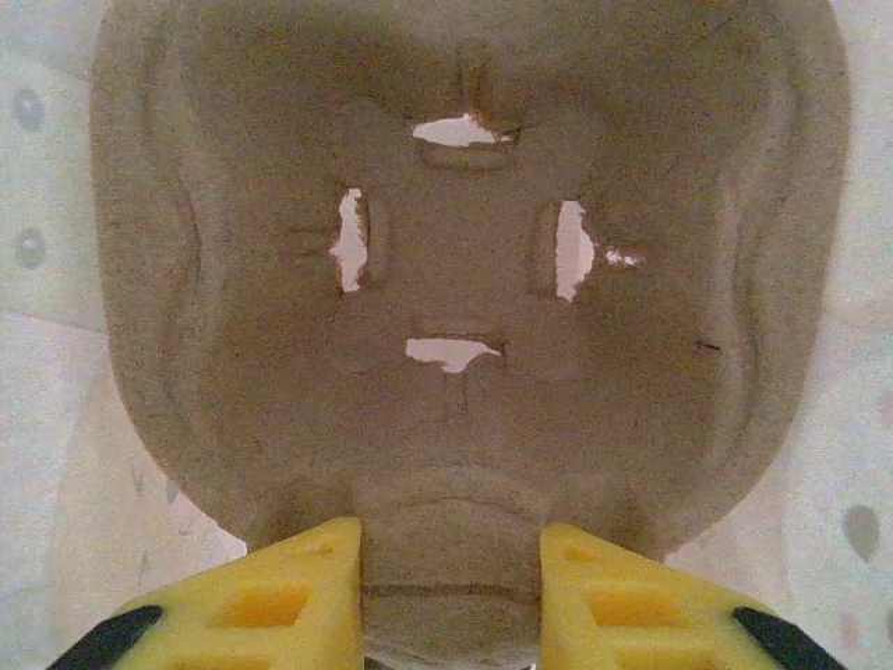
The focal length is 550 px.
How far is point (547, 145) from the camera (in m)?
0.114
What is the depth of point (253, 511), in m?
0.088
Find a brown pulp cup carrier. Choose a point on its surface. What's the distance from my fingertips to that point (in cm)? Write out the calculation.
Where the fingertips would meet: pixel (449, 548), depth ≈ 9.3 cm
Brown pulp cup carrier: pixel (461, 182), depth ≈ 11.9 cm
Forward = object depth - fingertip depth = 11.9 - 9.3 = 2.6 cm
Right of the fingertips ≈ 0.3 cm
Down from the fingertips ≈ -6.9 cm
Straight-line distance = √(forward² + right² + down²) = √(2.6² + 0.3² + (-6.9)²) = 7.4 cm
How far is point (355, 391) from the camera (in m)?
0.110
